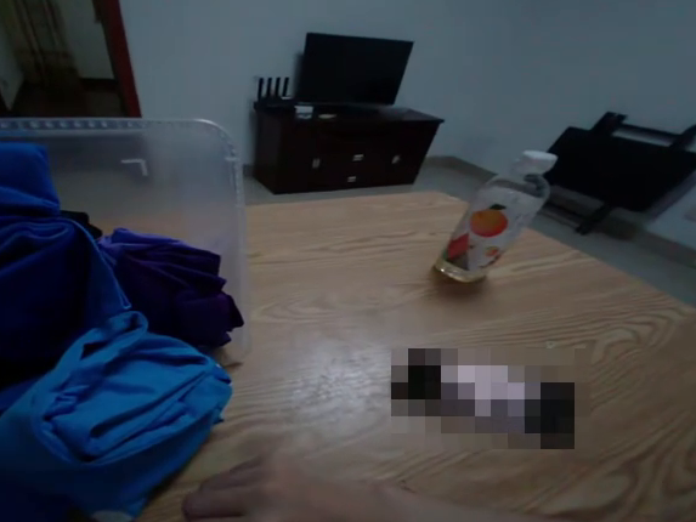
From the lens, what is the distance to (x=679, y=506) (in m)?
0.35

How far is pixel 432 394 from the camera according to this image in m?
0.38

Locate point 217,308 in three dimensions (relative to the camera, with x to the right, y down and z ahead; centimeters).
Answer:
(-12.3, 5.9, 33.2)

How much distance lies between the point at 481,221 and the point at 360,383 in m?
0.33

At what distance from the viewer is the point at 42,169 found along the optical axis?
0.837ft

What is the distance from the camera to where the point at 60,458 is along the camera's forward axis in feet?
0.54

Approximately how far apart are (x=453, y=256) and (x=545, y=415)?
0.31 meters

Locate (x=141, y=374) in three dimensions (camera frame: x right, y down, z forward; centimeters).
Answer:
(-15.6, 11.3, 24.8)

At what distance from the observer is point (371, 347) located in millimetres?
447

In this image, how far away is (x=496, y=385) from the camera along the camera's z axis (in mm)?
382

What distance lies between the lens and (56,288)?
0.26 metres

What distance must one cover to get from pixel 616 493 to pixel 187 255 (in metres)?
0.48

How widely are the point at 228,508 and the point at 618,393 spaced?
44.7cm

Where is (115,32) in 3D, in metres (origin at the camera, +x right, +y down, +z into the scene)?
(-1.208, -1.557, 1.937)

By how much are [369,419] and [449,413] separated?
0.280 feet

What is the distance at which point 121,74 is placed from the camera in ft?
6.67

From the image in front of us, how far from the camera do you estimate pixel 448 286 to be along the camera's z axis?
60.1 centimetres

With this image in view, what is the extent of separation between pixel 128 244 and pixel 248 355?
20.0 centimetres
